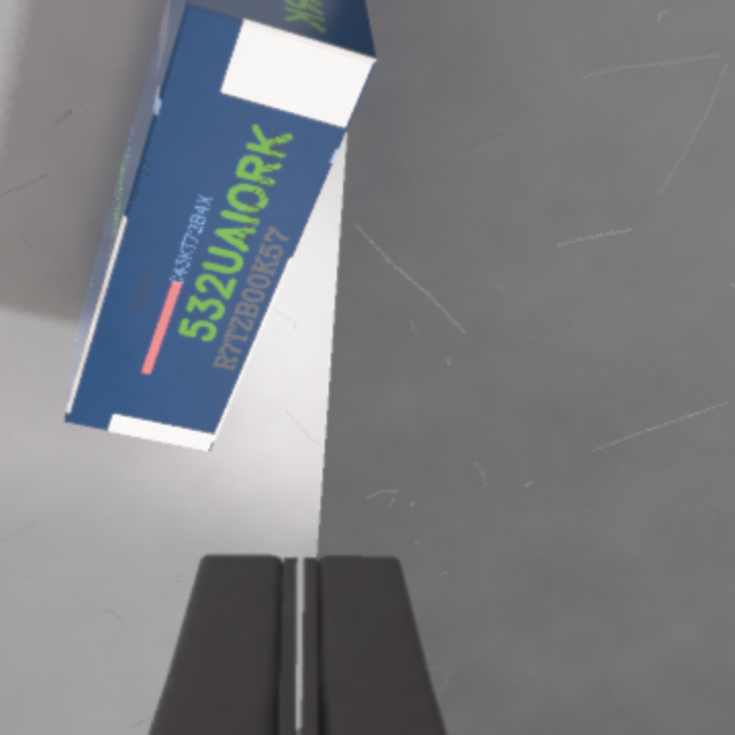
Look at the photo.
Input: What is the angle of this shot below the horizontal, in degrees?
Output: 47
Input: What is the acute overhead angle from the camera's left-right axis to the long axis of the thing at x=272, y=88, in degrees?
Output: 68
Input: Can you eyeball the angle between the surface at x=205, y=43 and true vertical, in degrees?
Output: 90
